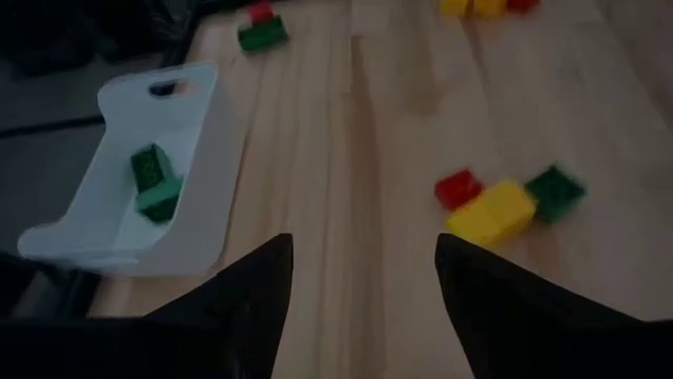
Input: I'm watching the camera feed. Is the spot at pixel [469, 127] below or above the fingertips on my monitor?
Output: above
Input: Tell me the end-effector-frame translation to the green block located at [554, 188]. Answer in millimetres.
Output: 154 millimetres right; 30 millimetres down; 147 millimetres forward
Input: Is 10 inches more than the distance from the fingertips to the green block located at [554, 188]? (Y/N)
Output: Y
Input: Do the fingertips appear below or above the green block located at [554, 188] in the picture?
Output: below
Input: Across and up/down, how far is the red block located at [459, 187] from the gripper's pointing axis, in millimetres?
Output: 87 millimetres right; 36 millimetres down
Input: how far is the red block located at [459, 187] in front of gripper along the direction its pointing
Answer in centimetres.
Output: 16.5 centimetres
